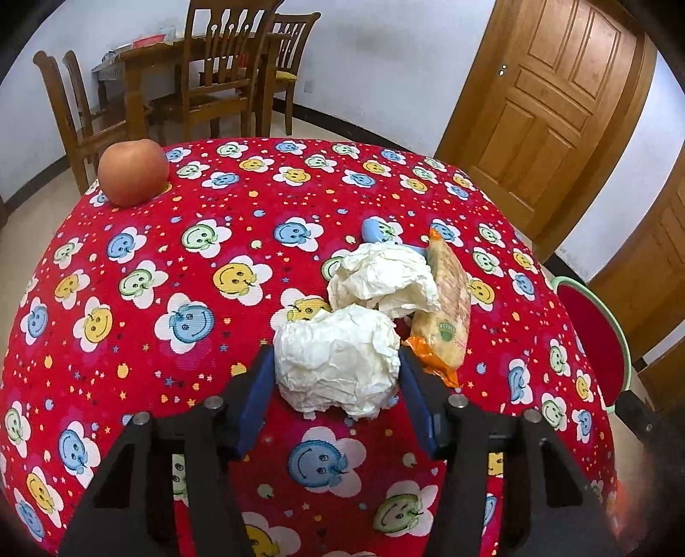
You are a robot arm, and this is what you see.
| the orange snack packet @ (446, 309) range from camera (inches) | 5.7 |
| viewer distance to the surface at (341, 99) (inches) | 61.6 |
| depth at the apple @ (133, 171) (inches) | 6.4 |
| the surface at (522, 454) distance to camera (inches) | 1.9 |
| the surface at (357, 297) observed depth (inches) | 5.1 |
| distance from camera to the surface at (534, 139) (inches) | 44.0 |
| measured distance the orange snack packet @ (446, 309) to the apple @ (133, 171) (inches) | 10.6 |
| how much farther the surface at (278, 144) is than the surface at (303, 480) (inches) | 7.7 |
